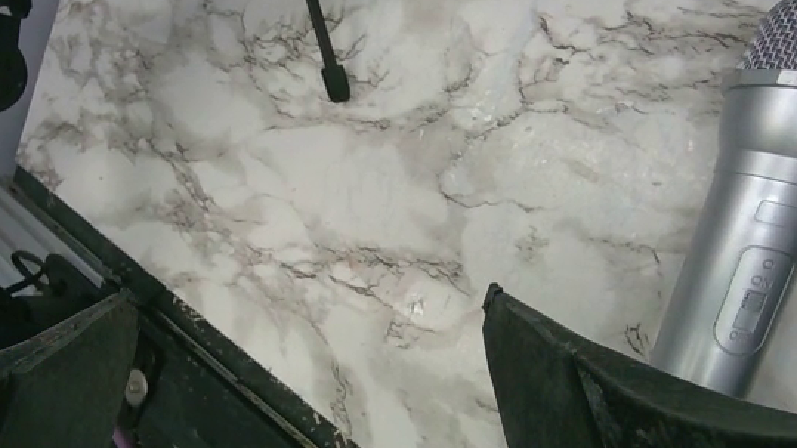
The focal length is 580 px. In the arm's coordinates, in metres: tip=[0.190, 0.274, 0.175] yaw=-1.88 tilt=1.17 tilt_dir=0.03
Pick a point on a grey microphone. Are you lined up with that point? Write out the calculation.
Grey microphone: at (744, 255)
Going straight down, the gripper lands at: (531, 320)
Offset right in the picture: about 0.088 m
Offset up in the picture: about 0.019 m
Picture right, in the arm's axes = (cos(yaw), sin(yaw)) = (cos(-1.88), sin(-1.88)) = (-0.304, -0.953)
Picture up, in the arm's axes = (-sin(yaw), cos(yaw)) = (0.953, -0.304)
Move = offset right * picture right + offset up * picture up = 0.088 * (-0.304, -0.953) + 0.019 * (0.953, -0.304) = (-0.009, -0.090) m
New position = tip + move = (0.190, 0.274) + (-0.009, -0.090) = (0.181, 0.184) m
Distance to move = sqrt((-0.009)^2 + (-0.090)^2) = 0.090 m
Lined up (within 0.02 m)? 0.090 >= 0.02, so no
